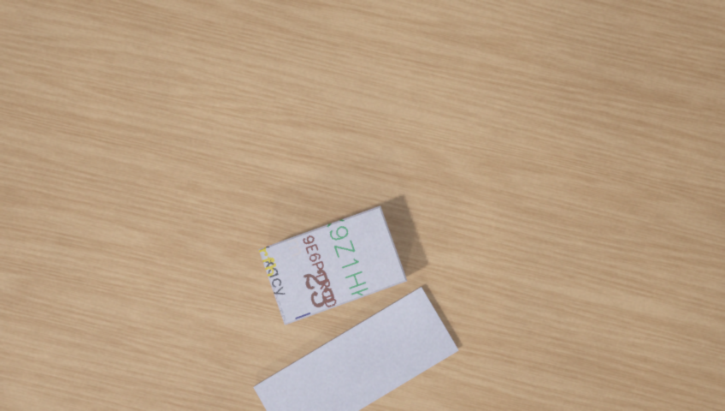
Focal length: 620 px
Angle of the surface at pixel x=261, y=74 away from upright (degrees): 90 degrees
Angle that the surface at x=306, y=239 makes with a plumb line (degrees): 88 degrees
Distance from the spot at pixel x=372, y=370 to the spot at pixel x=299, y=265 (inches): 2.4 inches
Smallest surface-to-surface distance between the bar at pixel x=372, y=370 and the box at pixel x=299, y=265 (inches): 0.3 inches
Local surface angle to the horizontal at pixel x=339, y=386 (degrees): 0 degrees
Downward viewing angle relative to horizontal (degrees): 86 degrees
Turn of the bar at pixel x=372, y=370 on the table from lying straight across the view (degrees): 31 degrees
